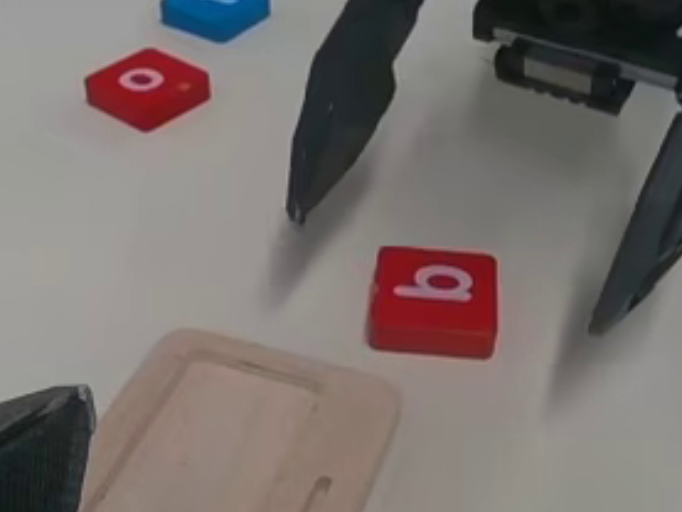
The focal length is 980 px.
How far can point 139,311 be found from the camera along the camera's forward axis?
0.26 m

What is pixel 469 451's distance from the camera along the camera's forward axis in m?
0.23

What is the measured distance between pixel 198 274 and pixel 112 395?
4.8cm

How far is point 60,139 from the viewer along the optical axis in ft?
1.06

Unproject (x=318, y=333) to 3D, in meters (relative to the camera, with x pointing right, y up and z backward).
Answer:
(-0.006, -0.021, -0.255)

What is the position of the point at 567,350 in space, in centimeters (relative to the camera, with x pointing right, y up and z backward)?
(5.9, -2.5, -25.1)

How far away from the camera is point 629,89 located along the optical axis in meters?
0.26

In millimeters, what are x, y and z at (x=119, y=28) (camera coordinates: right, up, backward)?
(-88, 89, -389)

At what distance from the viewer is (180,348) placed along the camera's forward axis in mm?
246

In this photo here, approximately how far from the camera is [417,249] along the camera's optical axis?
269 mm

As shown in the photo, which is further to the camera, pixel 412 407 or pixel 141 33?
pixel 141 33

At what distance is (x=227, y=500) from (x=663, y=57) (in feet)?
0.49

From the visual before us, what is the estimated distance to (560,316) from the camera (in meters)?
0.26

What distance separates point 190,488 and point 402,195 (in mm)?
125

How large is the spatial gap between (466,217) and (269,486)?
115mm

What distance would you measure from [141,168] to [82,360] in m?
0.09

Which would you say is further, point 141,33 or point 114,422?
point 141,33

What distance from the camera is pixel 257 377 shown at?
240 millimetres

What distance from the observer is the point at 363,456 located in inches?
8.76
